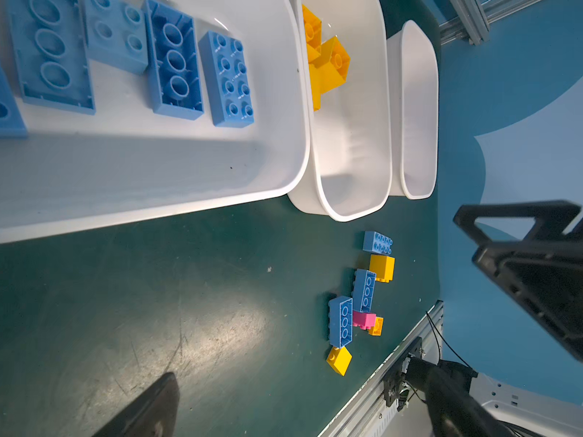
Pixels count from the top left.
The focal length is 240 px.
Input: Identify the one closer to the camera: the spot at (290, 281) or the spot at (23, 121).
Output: The spot at (23, 121)
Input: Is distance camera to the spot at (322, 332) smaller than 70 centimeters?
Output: Yes
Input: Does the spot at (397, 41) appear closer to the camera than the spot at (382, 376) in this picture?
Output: Yes
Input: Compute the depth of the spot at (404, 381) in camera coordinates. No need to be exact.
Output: 52 centimeters
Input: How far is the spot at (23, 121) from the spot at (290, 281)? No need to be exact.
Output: 25 centimeters
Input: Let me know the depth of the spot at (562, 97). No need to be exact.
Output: 52 centimeters
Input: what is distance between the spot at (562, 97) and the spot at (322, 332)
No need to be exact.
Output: 69 centimeters
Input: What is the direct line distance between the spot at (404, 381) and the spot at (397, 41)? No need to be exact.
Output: 60 centimeters
